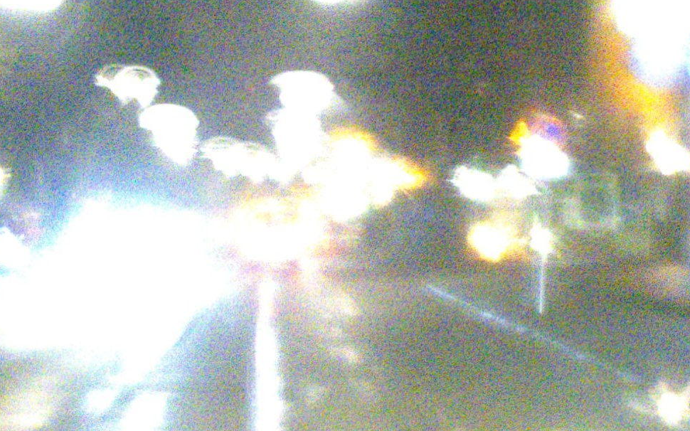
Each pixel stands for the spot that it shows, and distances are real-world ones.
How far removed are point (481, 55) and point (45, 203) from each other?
34240 millimetres

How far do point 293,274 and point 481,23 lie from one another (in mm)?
37658

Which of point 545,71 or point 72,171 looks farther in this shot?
point 72,171

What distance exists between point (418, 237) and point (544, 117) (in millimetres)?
2849

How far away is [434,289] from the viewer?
133 ft

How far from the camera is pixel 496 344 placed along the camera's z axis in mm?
40312

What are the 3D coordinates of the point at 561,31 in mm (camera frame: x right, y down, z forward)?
(3561, -3005, 40190)

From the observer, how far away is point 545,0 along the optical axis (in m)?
40.1

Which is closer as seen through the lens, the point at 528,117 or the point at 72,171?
the point at 528,117

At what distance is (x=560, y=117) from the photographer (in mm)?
40336

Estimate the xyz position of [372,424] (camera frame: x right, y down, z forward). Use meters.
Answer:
(0.23, 1.70, 19.96)

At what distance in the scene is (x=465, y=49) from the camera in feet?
132

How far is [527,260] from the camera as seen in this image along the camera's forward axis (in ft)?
132

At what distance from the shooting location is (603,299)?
40.2 meters

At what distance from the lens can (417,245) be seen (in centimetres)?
4047

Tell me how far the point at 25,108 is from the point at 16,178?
2.12 meters

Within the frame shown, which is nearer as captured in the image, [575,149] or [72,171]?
[575,149]

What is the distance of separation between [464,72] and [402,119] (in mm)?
1289

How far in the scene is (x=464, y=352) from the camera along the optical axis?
40376 millimetres

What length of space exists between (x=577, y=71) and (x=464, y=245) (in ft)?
11.1

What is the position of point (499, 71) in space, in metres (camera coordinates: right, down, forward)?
(2.54, -2.36, 40.27)
